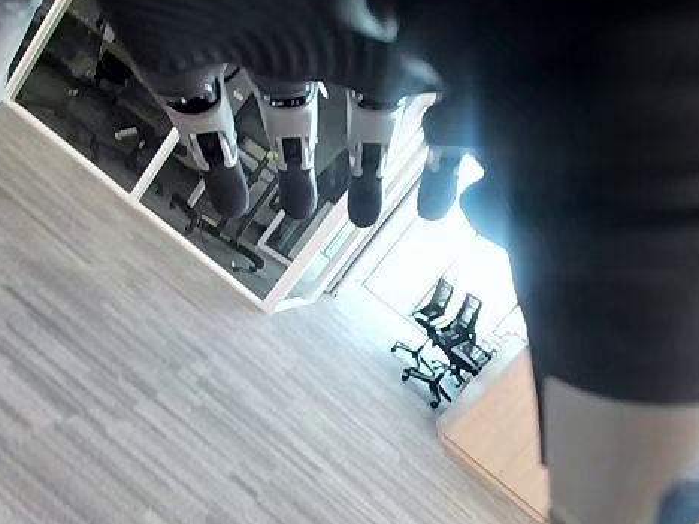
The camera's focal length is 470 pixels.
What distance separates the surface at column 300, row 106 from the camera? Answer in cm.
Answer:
16.1 cm
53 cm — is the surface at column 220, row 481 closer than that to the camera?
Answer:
no
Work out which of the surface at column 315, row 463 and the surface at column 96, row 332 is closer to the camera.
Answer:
the surface at column 96, row 332
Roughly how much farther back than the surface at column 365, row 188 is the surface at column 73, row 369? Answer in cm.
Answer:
83.5 cm
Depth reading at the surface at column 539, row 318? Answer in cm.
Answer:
6.6 cm
